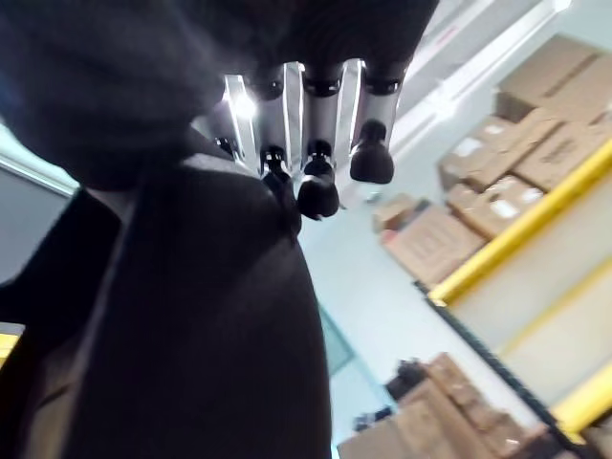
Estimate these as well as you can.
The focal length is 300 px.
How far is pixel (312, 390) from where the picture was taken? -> 2.5 in
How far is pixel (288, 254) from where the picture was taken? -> 3.0 in
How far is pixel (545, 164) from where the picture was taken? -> 40.2 in
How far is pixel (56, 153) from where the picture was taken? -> 2.2 in
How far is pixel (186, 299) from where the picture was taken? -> 2.0 in
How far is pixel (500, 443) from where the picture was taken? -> 41.8 in
